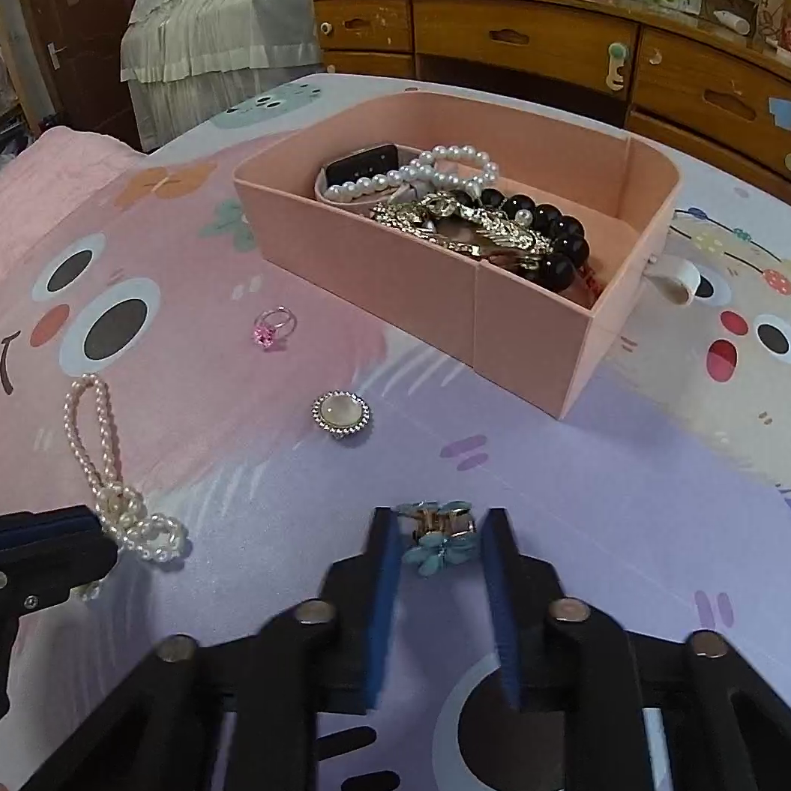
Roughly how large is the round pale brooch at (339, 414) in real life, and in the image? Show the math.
True size ≈ 1.7 cm
Edge pixels: (324, 430), (358, 396)
Size in the image = √((358 - 324)² + (430 - 396)²) = 48 px
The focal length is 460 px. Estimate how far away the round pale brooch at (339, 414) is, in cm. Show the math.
Distance from the camera = focal length · true size / size in the image = 460 · 1.7 / 48 = 16.3 cm
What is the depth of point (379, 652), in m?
0.077
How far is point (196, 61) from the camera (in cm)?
106.5
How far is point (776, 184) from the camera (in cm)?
52.4
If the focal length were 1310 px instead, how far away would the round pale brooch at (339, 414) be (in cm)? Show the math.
Distance from the camera = focal length · true size / size in the image = 1310 · 1.7 / 48 = 46.4 cm
